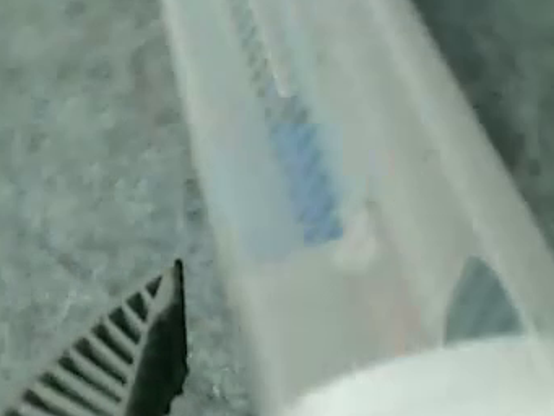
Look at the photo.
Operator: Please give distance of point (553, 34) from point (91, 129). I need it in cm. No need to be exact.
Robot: about 16 cm
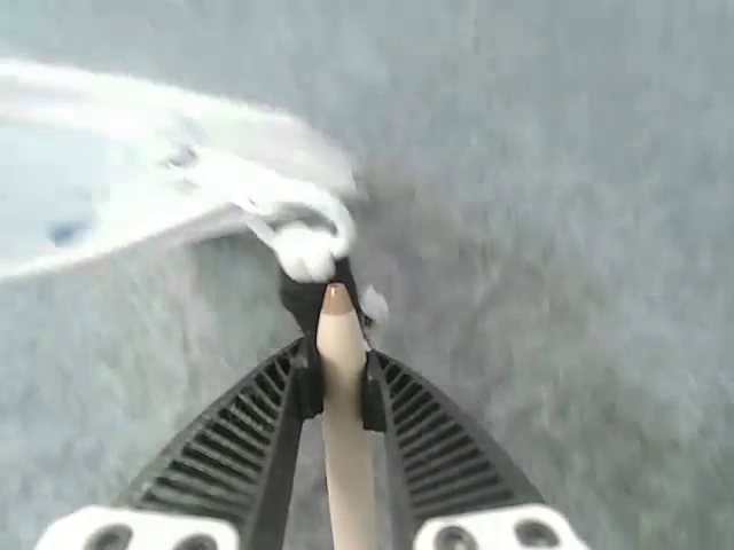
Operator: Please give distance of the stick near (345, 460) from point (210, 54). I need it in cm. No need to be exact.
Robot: about 37 cm
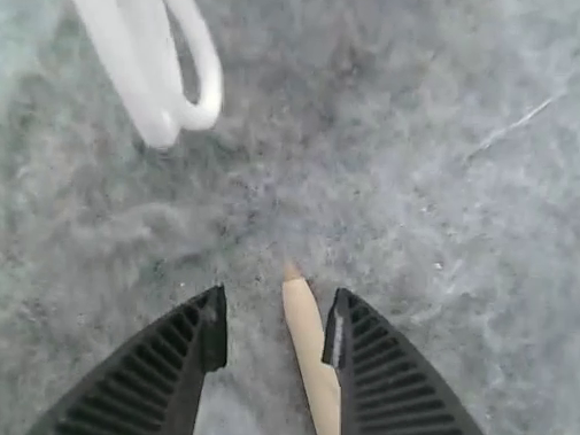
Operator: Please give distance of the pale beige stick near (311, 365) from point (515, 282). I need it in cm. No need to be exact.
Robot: about 8 cm
